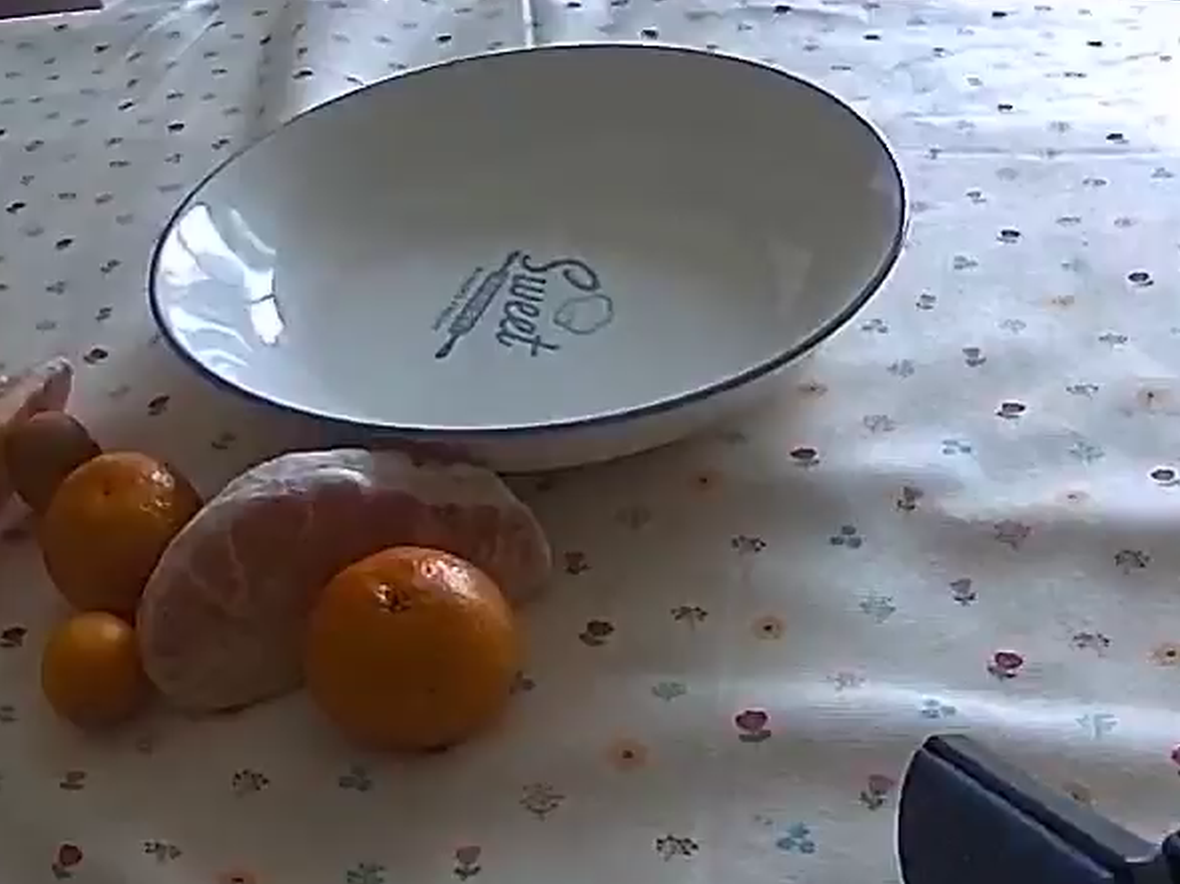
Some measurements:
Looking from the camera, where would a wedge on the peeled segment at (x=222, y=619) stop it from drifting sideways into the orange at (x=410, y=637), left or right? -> right
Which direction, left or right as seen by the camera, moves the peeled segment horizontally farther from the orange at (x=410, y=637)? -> left
